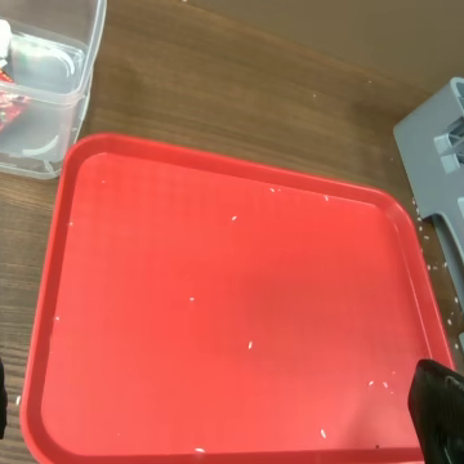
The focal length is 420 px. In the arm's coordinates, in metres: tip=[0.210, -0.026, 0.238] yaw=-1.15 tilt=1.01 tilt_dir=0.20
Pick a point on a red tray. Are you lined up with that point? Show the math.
Red tray: pixel (237, 329)
Where the gripper would land if it went straight down: (94, 439)
Error right in the picture ≈ 0.115 m
Error up in the picture ≈ 0.094 m
Picture right, in the arm's axes = (cos(yaw), sin(yaw)) = (cos(-1.15), sin(-1.15)) = (0.408, -0.913)
Picture up, in the arm's axes = (-sin(yaw), cos(yaw)) = (0.913, 0.408)
Move = error right × picture right + error up × picture up = 0.115 × (0.408, -0.913) + 0.094 × (0.913, 0.408) = (0.133, -0.067) m
Target = tip + move = (0.210, -0.026) + (0.133, -0.067) = (0.343, -0.093) m
Distance to move = √(0.133² + (-0.067)²) = 0.149 m
Lined up (within 0.02 m)? 0.149 ≥ 0.02, so no
